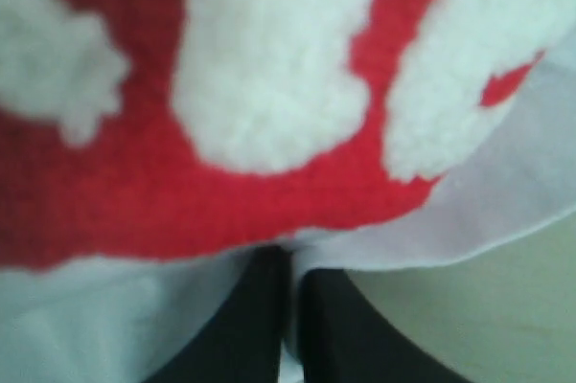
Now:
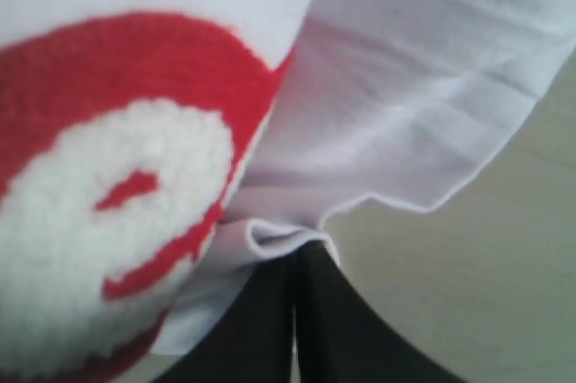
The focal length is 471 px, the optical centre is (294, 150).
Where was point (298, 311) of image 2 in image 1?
on the gripper
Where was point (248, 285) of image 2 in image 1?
on the gripper
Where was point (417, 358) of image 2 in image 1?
on the gripper
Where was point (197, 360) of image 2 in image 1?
on the gripper
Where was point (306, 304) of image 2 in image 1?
on the gripper
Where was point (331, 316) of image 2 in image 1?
on the gripper
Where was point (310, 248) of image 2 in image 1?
on the gripper
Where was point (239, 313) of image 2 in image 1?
on the gripper
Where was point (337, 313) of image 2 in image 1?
on the gripper
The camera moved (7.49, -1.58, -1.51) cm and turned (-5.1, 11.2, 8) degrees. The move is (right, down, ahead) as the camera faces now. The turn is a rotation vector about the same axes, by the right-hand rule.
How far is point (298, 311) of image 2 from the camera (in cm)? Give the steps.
Same point in image 1: it moves with the camera, so can't triangulate
Depth ≈ 10.5 cm
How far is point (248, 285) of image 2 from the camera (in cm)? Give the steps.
Same point in image 1: it moves with the camera, so can't triangulate
Depth ≈ 9.3 cm
